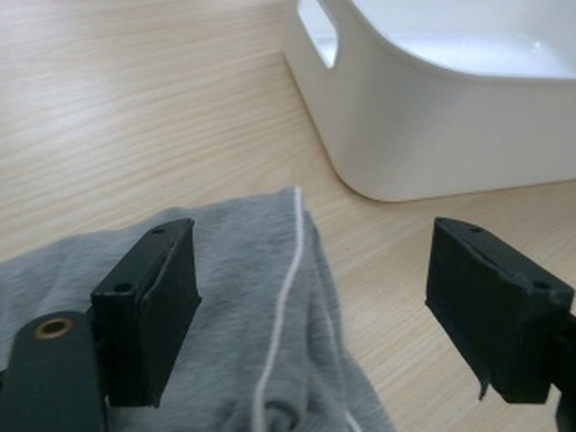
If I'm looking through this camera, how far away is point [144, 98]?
Roughly 25.9cm.
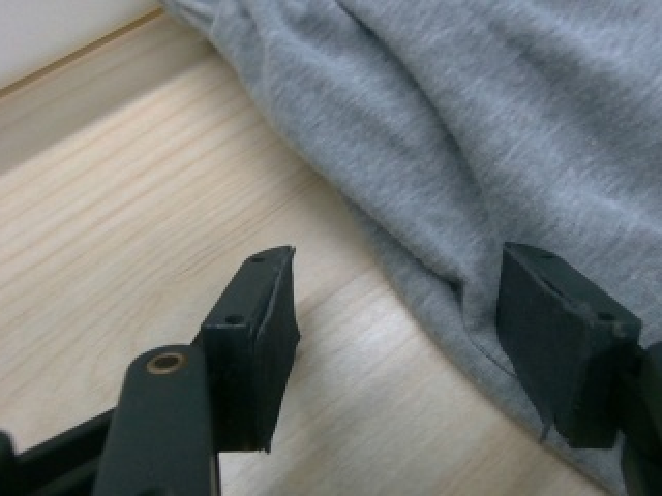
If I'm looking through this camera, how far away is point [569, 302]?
Roughly 7.2cm.
